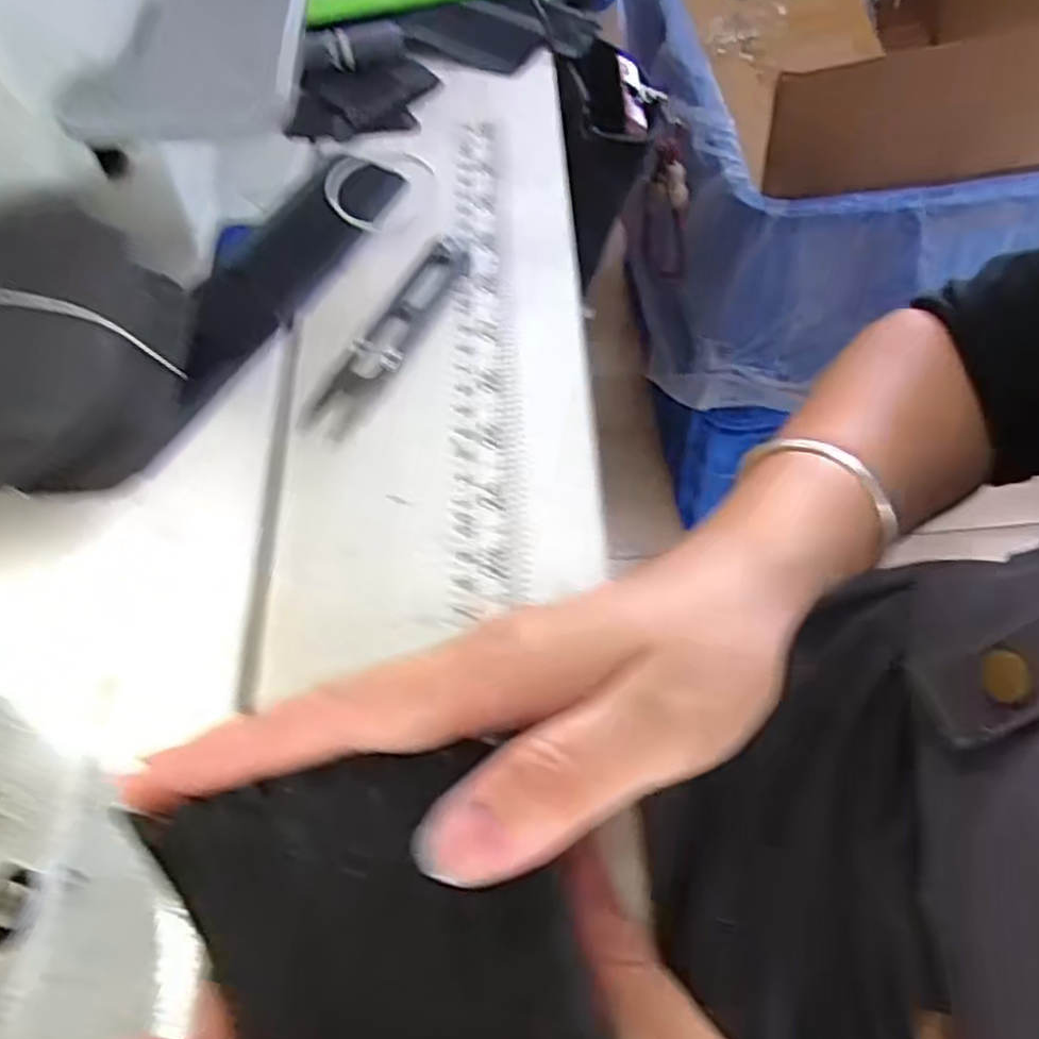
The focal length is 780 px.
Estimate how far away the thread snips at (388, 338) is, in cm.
31.5
